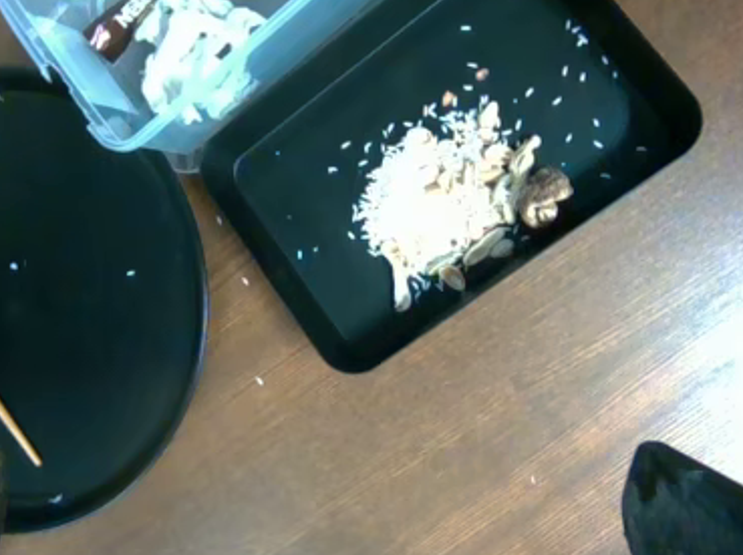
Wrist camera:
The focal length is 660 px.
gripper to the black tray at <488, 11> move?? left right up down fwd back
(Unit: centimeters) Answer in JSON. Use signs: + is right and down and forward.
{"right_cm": 11.6, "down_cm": -2.6, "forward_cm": 38.7}
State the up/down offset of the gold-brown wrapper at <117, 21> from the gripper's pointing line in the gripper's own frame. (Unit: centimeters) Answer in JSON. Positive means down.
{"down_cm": -1.7}
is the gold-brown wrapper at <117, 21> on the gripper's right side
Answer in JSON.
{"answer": false}
